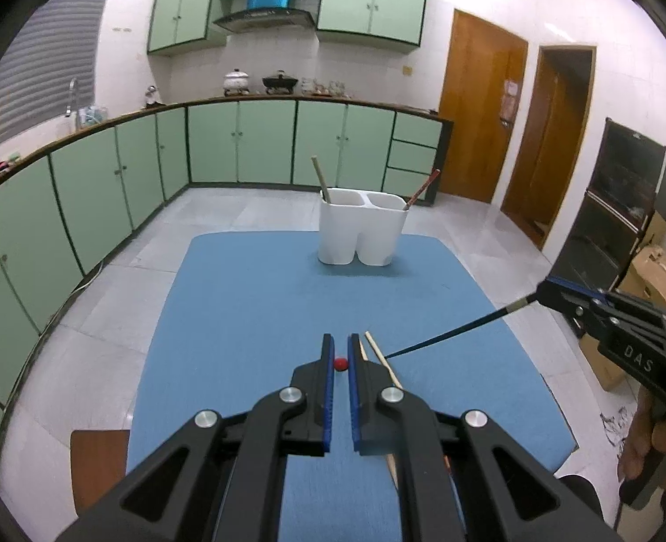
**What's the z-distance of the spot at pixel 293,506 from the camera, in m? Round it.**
0.18 m

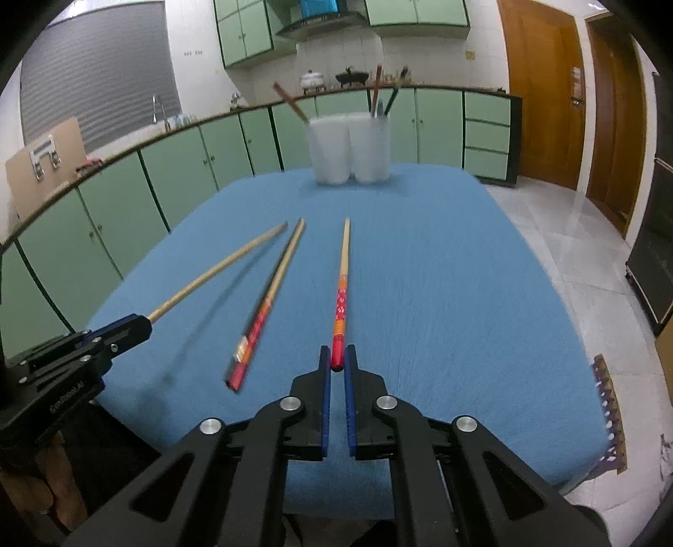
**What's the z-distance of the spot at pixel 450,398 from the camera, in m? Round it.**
0.14 m

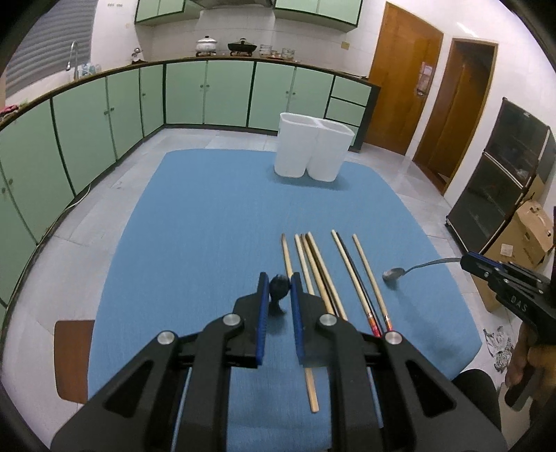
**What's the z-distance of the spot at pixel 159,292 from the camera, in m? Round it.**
0.22 m

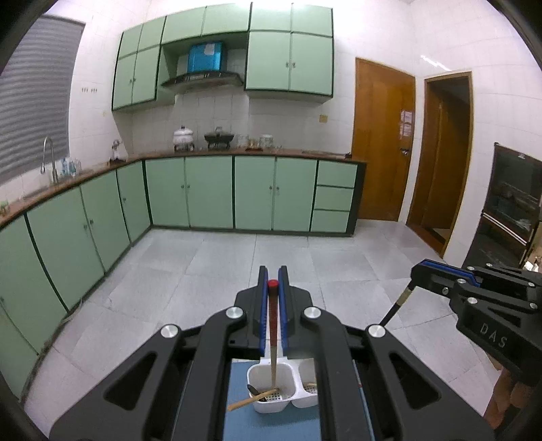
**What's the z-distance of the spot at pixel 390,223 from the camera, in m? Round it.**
2.49 m

